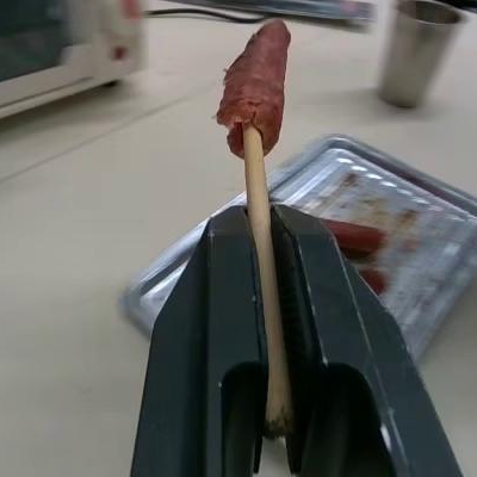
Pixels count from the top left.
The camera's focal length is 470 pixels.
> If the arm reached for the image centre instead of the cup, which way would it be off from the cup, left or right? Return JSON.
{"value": "left"}
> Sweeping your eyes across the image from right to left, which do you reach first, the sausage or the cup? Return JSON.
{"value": "the cup"}
